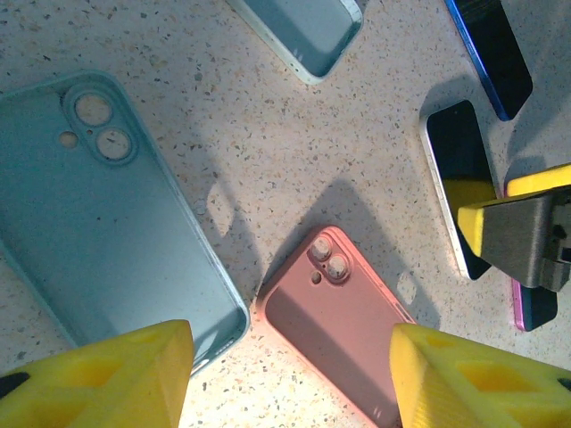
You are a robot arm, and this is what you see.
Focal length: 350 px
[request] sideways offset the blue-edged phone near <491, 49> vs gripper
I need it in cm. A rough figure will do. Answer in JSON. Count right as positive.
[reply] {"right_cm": 19}
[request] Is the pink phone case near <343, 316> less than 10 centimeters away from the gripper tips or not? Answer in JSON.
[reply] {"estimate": false}
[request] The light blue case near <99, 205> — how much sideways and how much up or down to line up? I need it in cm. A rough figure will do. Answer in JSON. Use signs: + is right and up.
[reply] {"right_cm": -9, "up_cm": 0}
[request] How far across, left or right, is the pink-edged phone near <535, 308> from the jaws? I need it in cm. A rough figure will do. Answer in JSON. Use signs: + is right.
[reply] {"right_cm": 24}
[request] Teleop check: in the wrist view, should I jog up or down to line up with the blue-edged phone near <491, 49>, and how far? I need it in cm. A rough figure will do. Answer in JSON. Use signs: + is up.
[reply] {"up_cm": 6}
